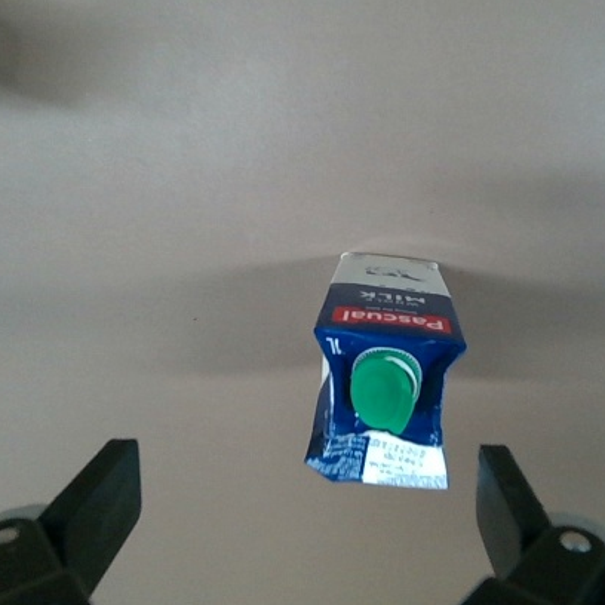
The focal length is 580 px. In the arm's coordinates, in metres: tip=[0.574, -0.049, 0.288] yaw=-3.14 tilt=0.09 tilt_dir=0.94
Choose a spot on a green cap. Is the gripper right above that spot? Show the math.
Green cap: pixel (386, 374)
Where the gripper would land: (334, 357)
Error right in the picture ≈ 0.024 m
Error up in the picture ≈ -0.003 m
Picture right, in the arm's axes = (cos(yaw), sin(yaw)) = (cos(-3.14), sin(-3.14)) = (-1.000, -0.002)
Picture up, in the arm's axes = (-sin(yaw), cos(yaw)) = (0.002, -1.000)
Move = error right × picture right + error up × picture up = 0.024 × (-1.000, -0.002) + (-0.003) × (0.002, -1.000) = (-0.024, 0.003) m
Goal = tip + move = (0.574, -0.049) + (-0.024, 0.003) = (0.550, -0.046) m
Distance to move = √((-0.024)² + 0.003²) = 0.024 m
Lined up (within 0.02 m)? 0.024 ≥ 0.02, so no
